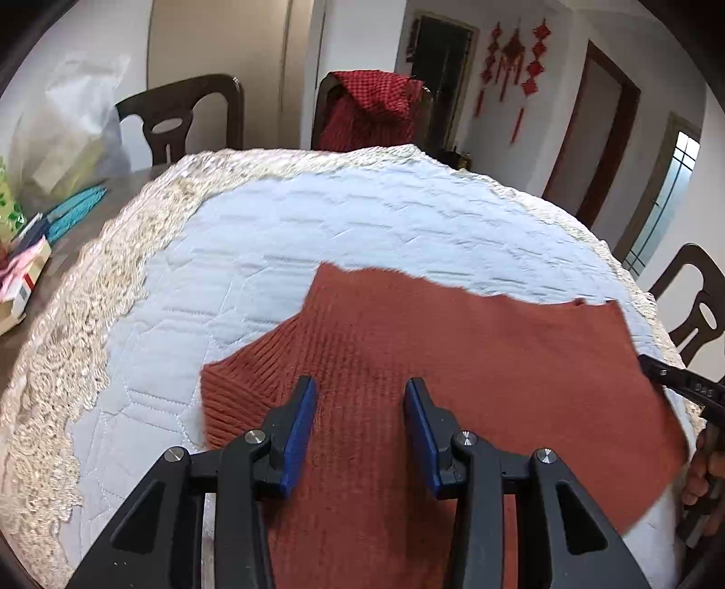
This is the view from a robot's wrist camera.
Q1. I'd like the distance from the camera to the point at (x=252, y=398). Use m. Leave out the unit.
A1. 0.110

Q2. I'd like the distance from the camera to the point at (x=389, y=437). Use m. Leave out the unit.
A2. 0.106

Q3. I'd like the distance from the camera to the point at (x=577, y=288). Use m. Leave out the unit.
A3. 0.240

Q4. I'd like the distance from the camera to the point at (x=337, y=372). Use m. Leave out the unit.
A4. 0.125

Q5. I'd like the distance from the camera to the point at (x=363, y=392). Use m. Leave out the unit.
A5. 0.120

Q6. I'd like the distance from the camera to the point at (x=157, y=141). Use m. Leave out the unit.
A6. 0.445

